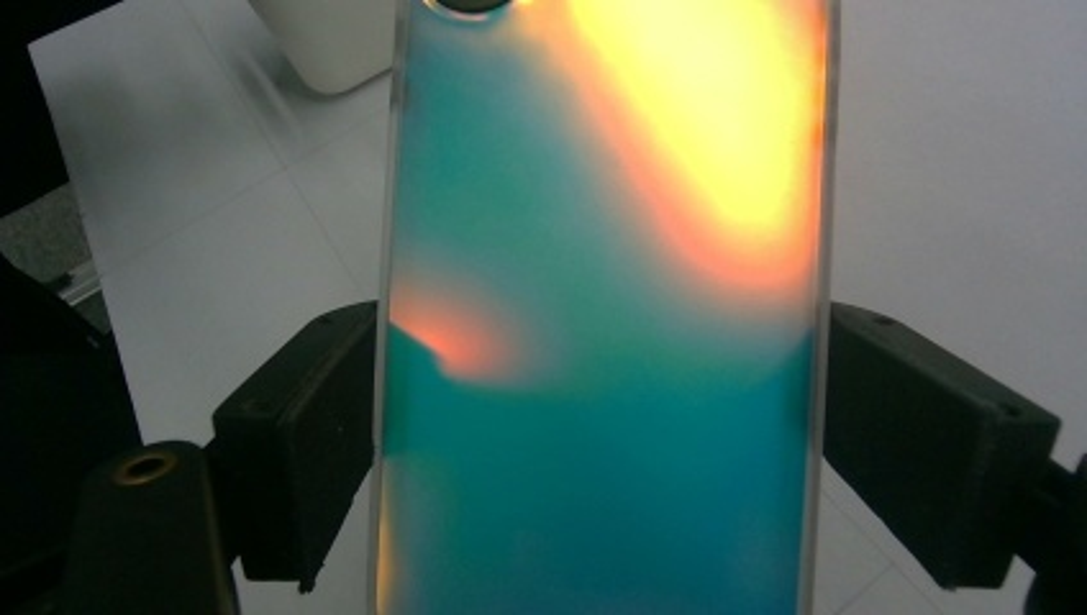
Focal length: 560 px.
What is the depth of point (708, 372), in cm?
7.9
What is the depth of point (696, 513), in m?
0.08
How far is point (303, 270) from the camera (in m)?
0.26
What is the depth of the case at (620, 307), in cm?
8.0
